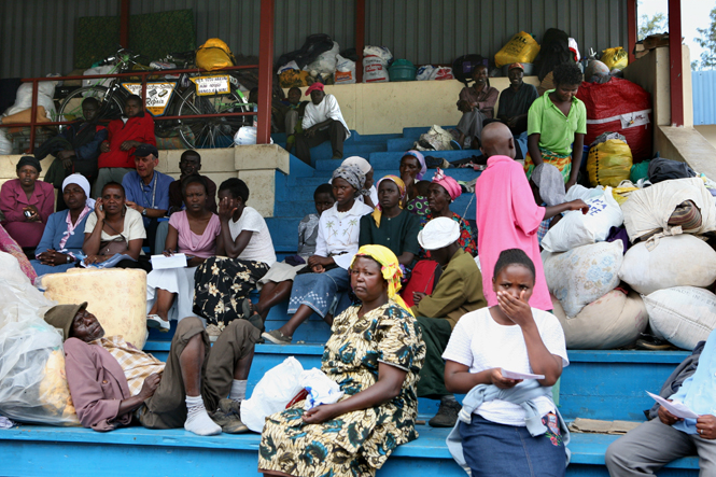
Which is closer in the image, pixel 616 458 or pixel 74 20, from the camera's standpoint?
pixel 616 458

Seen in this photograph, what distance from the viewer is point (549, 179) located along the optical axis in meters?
5.90

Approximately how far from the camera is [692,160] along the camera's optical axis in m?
5.95

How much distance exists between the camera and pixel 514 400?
3000 mm

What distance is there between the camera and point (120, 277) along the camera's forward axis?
15.3 feet

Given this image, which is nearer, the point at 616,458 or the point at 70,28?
the point at 616,458

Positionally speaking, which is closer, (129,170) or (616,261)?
(616,261)

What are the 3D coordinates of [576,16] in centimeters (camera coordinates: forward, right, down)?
(1152, 373, -378)

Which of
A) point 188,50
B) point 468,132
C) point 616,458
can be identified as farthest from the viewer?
point 188,50

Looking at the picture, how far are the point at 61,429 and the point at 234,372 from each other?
1.01 metres

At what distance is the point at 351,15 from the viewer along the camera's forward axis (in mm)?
12098

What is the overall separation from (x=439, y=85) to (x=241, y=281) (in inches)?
248

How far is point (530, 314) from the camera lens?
2.93 meters

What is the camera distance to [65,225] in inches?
236

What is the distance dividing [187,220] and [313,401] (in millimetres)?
3013

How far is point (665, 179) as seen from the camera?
521cm

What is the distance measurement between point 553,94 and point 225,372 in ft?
13.4

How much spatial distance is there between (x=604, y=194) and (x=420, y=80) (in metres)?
6.49

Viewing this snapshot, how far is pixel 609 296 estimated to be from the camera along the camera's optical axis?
4.40 meters

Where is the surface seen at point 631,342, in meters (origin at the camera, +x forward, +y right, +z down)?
(4.40, 1.79, 0.68)

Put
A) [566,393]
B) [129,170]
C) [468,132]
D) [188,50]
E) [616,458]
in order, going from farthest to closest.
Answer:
[188,50] > [468,132] > [129,170] > [566,393] > [616,458]

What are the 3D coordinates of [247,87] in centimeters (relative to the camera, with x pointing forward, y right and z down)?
(1064, -176, -239)

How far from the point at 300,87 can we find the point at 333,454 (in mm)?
8760
